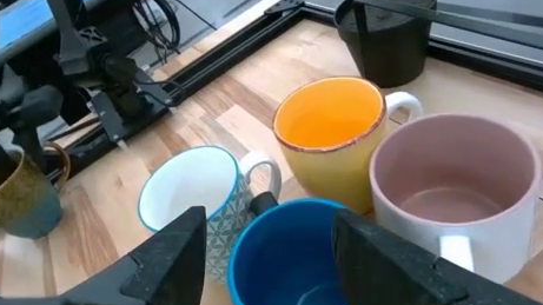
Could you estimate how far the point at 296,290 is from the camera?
293 millimetres

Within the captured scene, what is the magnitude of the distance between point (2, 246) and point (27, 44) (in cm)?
57.5

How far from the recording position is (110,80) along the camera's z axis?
0.615 meters

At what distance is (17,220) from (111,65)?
0.276m

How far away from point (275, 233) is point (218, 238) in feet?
0.156

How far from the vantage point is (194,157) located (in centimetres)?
32.6

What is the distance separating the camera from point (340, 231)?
97 millimetres

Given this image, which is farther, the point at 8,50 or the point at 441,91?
the point at 8,50

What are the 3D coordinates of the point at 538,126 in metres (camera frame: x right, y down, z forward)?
(0.271, -0.026, 0.413)

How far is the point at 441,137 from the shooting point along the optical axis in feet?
0.989

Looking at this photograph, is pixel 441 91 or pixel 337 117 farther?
pixel 441 91

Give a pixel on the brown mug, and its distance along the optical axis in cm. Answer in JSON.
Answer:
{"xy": [12, 191], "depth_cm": 51.2}

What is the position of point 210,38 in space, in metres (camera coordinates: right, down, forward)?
(-0.146, -0.269, 0.898)

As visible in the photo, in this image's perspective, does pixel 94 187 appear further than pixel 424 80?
Yes

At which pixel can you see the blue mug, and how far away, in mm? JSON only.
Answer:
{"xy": [295, 269], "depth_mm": 282}

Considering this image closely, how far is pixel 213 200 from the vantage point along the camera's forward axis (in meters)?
0.296

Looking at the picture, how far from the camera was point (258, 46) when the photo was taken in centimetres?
78.8

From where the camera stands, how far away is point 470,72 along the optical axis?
51.6cm

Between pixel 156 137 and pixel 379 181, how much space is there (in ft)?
1.638
